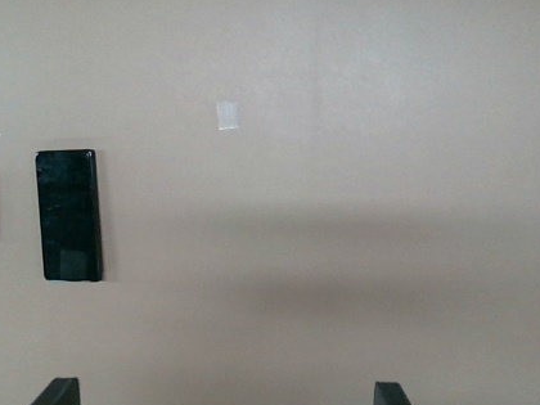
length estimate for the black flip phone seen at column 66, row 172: 6.1 in
